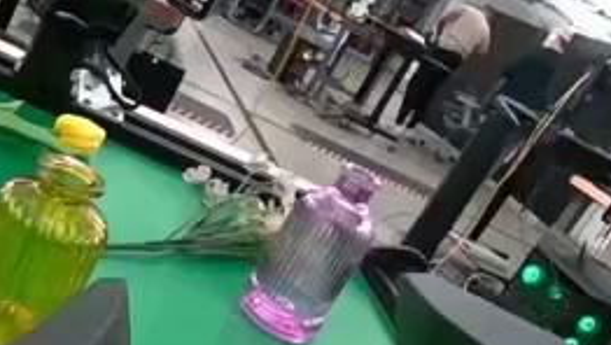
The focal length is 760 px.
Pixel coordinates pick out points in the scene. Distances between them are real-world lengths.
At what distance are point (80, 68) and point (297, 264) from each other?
1.069ft

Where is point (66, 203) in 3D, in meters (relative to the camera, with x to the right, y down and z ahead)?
(-0.117, 0.015, 0.354)

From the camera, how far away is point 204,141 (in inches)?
34.12

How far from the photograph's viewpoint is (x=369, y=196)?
54.8cm

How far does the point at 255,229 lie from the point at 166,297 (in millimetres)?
173

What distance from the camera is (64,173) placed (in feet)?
1.156

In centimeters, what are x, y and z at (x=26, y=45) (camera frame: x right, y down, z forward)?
(-30.1, -13.8, 77.8)

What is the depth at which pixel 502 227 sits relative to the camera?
189.01 inches

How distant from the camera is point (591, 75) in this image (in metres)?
4.571

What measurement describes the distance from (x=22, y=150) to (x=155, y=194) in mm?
134

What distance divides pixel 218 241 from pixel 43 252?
28.2 centimetres

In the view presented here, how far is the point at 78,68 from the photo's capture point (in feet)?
2.356

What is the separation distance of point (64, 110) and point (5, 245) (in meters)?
0.412

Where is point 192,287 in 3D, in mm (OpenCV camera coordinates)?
(-84, 84, 544)

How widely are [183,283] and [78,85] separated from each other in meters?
0.300

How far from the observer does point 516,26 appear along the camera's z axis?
18.052ft

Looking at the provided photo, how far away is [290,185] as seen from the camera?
0.832m

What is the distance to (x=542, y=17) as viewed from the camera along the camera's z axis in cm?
557.0
